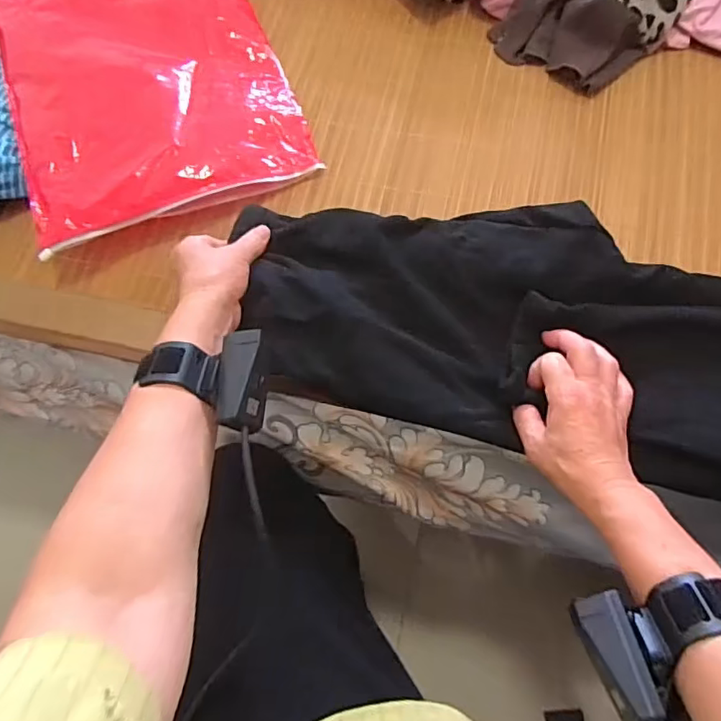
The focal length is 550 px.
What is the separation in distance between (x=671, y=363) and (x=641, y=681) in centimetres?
25.3

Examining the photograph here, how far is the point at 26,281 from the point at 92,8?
1.063 feet

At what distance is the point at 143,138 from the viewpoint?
1.858 feet

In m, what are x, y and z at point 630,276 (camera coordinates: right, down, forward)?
(0.252, -0.082, 0.492)

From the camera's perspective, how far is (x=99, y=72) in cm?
58.5

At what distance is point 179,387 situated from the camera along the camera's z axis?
15.73 inches

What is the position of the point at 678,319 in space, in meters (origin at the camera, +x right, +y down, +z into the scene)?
(0.291, -0.041, 0.486)

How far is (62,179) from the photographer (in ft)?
1.795

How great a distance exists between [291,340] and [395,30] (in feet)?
1.339

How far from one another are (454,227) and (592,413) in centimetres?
21.1

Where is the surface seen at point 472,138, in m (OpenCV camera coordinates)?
(0.123, -0.243, 0.563)

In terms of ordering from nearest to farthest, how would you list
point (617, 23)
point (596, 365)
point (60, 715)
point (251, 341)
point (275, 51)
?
point (60, 715) < point (251, 341) < point (596, 365) < point (617, 23) < point (275, 51)

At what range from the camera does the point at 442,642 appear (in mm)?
950

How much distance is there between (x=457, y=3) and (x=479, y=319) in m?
0.407

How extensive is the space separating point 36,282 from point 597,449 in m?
0.557

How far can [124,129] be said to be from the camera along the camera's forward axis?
1.870ft

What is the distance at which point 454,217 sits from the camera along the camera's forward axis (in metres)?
0.543

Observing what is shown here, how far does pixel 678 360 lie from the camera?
1.562ft

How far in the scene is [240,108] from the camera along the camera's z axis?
0.576m

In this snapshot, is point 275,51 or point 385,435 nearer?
point 385,435

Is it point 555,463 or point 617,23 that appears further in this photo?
point 617,23

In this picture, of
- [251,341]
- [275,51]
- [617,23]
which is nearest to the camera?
[251,341]

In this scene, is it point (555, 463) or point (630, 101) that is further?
point (630, 101)
